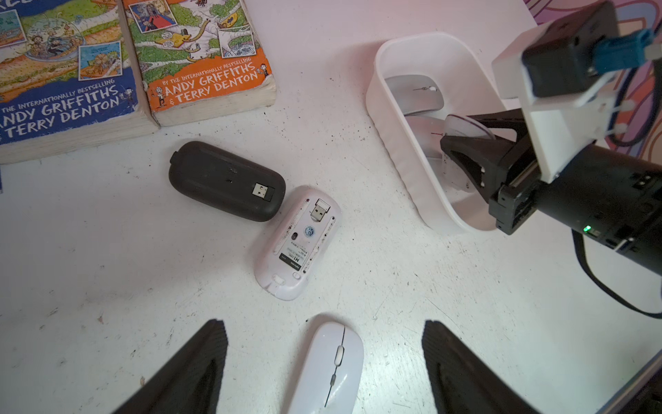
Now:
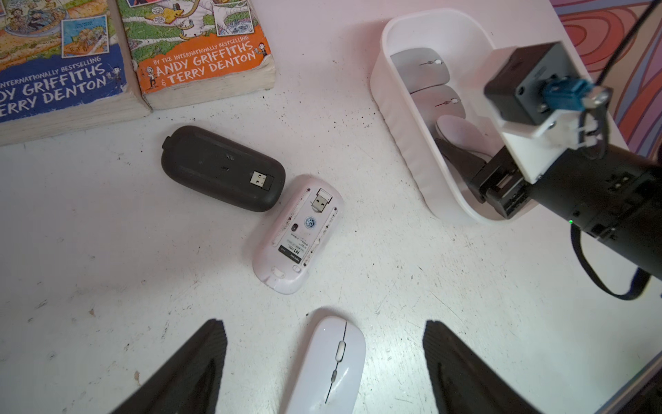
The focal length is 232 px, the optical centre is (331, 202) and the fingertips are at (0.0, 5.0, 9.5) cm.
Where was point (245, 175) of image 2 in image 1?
[248, 187]
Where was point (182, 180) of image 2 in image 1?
[188, 192]
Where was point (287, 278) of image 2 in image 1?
[288, 285]
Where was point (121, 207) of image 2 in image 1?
[130, 218]
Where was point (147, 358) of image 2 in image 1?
[152, 363]
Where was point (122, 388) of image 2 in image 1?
[128, 393]
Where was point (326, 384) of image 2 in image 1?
[325, 388]
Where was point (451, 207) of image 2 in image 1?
[443, 217]
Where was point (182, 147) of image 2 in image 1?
[189, 161]
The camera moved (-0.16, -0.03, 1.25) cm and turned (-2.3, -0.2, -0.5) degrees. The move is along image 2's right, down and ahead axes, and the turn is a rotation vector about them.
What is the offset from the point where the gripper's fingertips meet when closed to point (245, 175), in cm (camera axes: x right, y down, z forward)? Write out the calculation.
In image 1: (248, 187)
Lens distortion: small
Without the rotation = (248, 187) rotated by (2.3, 0.2, 0.5) degrees = (249, 177)
Parallax in x = 249 - 245 = 4 px, too small to triangulate
Estimated depth ≈ 22.4 cm
Right of the camera = (x - centre x) × depth / focal length = (245 - 331) × 22.4 / 232 = -8.3 cm
Down from the camera = (y - centre y) × depth / focal length = (175 - 202) × 22.4 / 232 = -2.6 cm
Offset = (right, down, depth) - fingertips = (-8.3, -2.6, 22.4) - (0.0, 5.0, 9.5) = (-8.3, -7.6, 12.9) cm
Between the fingers? no
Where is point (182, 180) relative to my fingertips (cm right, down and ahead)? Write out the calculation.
In image 1: (188, 192)
Lens distortion: small
Without the rotation = (188, 192) rotated by (2.3, 0.2, 0.5) degrees = (189, 181)
Parallax in x = 189 - 182 = 7 px, too small to triangulate
Estimated depth ≈ 21.2 cm
Right of the camera = (x - centre x) × depth / focal length = (182 - 331) × 21.2 / 232 = -13.6 cm
Down from the camera = (y - centre y) × depth / focal length = (180 - 202) × 21.2 / 232 = -2.0 cm
Offset = (right, down, depth) - fingertips = (-13.6, -2.0, 21.2) - (0.0, 5.0, 9.5) = (-13.6, -7.0, 11.7) cm
Between the fingers? no
